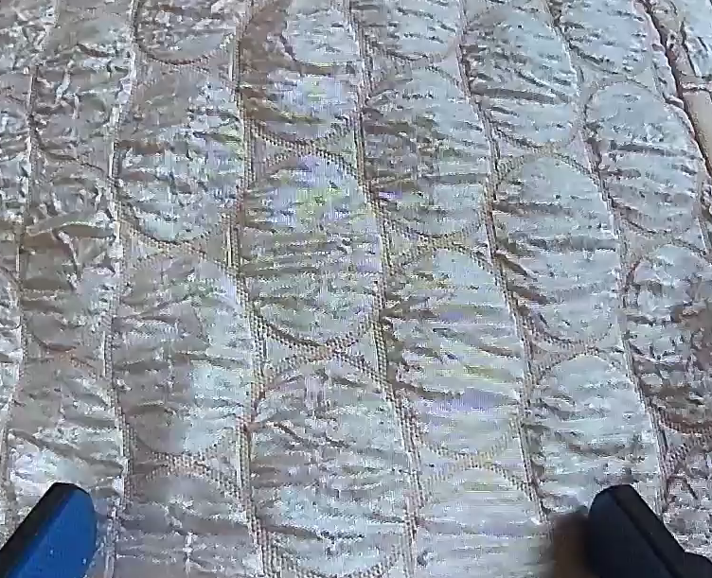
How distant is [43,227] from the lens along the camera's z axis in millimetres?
130

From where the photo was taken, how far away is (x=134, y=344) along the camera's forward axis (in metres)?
0.120

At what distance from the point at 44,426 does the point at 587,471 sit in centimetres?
11.3

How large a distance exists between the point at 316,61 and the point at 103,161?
0.058 m

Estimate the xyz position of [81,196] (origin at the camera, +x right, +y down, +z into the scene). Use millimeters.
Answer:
(-67, -24, 132)

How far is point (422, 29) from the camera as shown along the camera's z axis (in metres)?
0.143

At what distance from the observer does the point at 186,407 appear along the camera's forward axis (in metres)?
0.113

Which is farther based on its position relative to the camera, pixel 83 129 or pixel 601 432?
pixel 83 129

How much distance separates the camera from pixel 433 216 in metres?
0.131

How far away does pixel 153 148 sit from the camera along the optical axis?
134mm

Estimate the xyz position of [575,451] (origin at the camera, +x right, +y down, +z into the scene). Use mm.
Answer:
(45, 32, 109)

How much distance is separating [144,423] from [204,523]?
0.082ft

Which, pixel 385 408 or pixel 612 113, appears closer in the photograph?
pixel 385 408

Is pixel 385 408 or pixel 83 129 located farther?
pixel 83 129

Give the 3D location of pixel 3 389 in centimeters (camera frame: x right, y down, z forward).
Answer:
(-8.0, 2.2, 11.4)

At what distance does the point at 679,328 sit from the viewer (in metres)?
0.119

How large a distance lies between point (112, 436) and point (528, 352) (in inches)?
3.49

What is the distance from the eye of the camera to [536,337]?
12.2 cm

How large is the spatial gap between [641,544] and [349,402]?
61 mm

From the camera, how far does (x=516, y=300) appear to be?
0.125m

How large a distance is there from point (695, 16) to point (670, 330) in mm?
111
